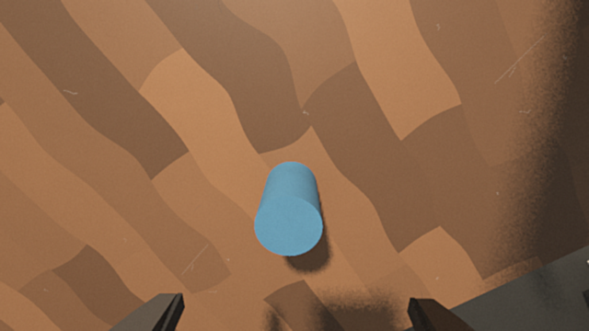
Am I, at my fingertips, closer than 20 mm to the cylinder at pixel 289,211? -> No.
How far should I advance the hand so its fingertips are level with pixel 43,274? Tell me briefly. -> About 110 mm, forward only.
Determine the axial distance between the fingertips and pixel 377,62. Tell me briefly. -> About 118 mm along the axis.
